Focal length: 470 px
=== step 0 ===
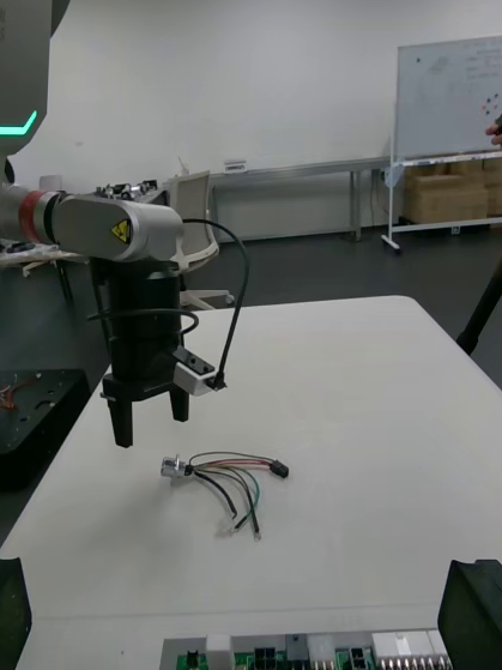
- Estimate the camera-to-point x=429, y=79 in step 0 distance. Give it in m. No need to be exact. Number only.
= 4.0
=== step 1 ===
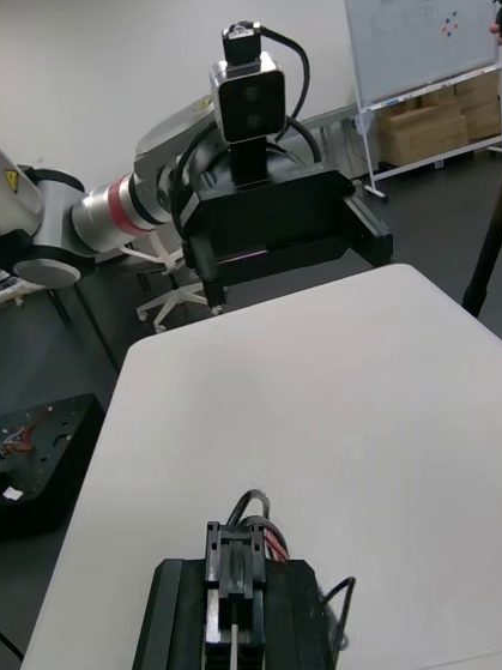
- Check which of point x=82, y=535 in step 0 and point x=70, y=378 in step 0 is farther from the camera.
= point x=70, y=378 in step 0
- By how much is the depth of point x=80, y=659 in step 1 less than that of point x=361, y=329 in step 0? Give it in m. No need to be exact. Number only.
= 0.6
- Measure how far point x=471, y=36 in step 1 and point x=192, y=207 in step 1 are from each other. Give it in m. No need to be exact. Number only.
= 4.6
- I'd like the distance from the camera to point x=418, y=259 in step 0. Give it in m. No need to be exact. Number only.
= 4.0
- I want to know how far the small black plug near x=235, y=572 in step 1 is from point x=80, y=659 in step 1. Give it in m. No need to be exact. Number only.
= 0.5
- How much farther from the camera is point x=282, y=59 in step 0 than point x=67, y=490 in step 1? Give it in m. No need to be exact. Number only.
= 2.4
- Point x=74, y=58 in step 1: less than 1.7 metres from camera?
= Nope.
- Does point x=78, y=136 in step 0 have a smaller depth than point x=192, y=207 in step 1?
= Nope.
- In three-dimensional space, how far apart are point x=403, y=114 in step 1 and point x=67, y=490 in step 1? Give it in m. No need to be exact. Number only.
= 4.0
